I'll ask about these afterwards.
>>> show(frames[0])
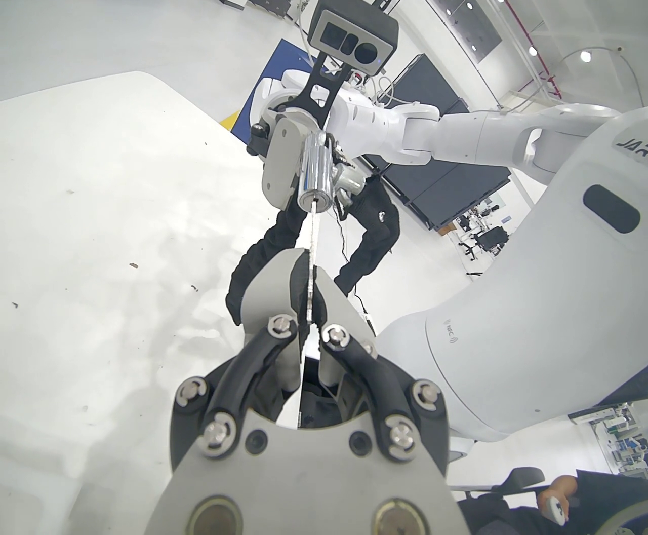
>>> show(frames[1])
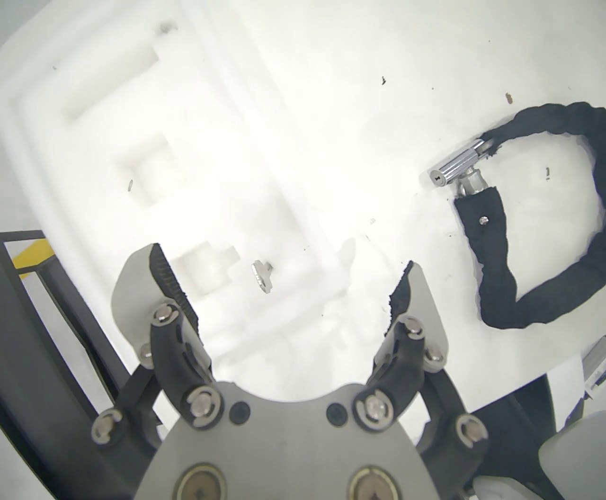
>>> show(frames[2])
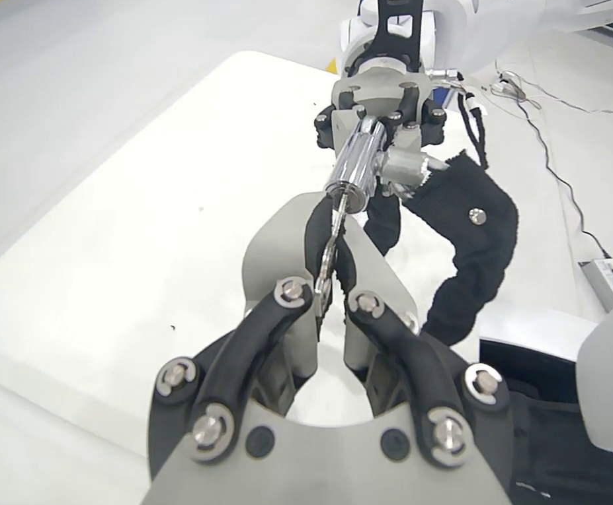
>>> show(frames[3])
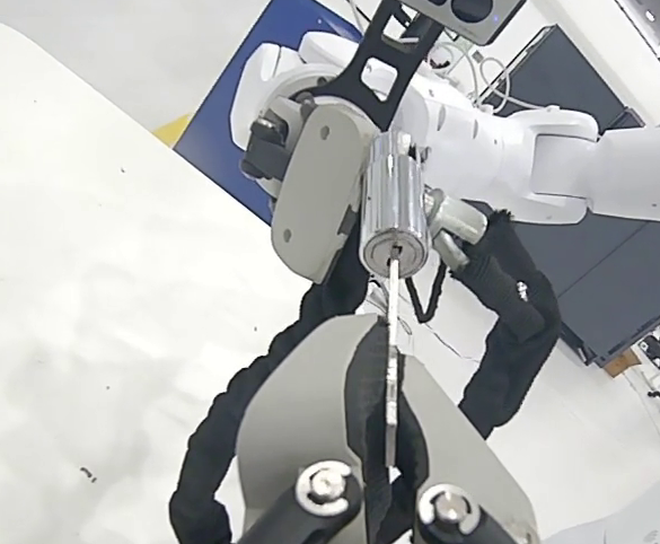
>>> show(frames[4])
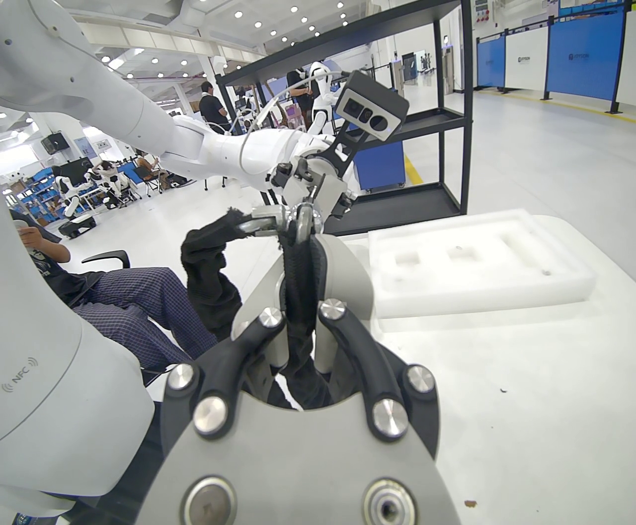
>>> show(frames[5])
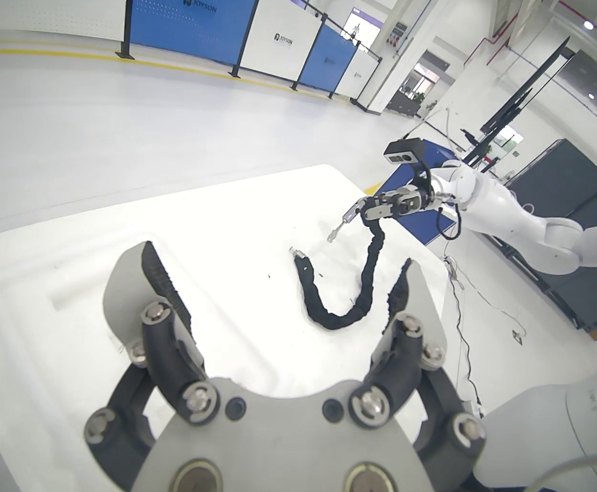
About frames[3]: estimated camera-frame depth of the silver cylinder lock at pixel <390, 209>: 153 millimeters.
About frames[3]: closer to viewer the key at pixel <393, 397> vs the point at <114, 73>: The key at pixel <393, 397>.
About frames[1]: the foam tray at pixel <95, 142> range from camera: 168 millimeters.
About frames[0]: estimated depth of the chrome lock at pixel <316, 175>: 129 millimeters.
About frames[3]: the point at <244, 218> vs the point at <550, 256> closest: The point at <244, 218>.
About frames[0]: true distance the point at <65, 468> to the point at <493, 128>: 713 millimeters.
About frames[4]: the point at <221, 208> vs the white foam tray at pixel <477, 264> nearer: The white foam tray at pixel <477, 264>.
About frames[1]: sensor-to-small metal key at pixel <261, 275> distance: 177 millimeters.
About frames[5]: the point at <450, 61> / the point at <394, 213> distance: 7226 millimeters.
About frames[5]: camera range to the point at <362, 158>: 3370 millimeters.
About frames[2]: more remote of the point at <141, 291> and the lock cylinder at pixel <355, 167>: The point at <141, 291>.
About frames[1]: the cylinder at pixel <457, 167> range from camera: 187 millimeters.
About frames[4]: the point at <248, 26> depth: 5050 millimeters.
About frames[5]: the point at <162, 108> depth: 1664 millimeters.
